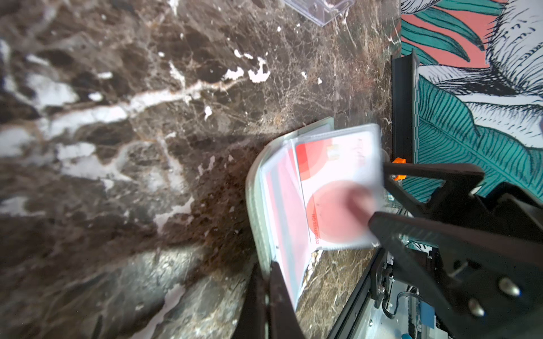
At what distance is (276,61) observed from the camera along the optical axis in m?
0.140

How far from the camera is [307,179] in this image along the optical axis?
0.478 ft

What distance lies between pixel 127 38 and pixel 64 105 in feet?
0.108

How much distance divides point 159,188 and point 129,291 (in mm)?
40

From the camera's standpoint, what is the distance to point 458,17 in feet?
1.583

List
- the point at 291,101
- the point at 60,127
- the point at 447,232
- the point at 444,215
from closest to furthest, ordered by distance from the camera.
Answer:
1. the point at 60,127
2. the point at 447,232
3. the point at 291,101
4. the point at 444,215

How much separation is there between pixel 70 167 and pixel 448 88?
74.1cm

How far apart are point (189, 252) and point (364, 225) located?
0.127 meters

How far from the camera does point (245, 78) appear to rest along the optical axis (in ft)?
0.391

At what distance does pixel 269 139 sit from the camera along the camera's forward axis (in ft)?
0.445

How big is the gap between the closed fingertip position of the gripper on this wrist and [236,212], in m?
0.036

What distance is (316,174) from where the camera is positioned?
0.145m

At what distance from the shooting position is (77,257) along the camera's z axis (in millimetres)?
66

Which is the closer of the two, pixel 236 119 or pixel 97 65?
pixel 97 65

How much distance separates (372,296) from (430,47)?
0.614 m

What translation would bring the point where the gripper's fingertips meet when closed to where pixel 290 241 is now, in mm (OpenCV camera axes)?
(16, -7, 21)

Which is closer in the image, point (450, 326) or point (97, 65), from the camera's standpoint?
point (97, 65)

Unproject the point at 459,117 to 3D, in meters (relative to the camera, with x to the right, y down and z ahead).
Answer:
(0.516, -0.116, 0.505)

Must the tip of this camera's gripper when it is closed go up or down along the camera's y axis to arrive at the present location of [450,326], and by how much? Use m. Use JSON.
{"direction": "down", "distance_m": 0.041}

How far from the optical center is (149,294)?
82 millimetres

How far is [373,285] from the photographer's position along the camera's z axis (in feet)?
1.048

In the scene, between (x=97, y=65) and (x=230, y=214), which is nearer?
(x=97, y=65)

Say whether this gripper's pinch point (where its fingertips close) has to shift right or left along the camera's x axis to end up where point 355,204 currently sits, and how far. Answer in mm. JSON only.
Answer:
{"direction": "right", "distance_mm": 70}

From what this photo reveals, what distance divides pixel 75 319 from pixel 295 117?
156 millimetres

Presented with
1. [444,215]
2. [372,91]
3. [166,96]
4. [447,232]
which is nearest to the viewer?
[166,96]

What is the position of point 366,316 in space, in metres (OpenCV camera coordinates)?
(0.160, 0.226, 0.300)

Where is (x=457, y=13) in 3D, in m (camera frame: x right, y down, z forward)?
(0.487, -0.357, 0.482)
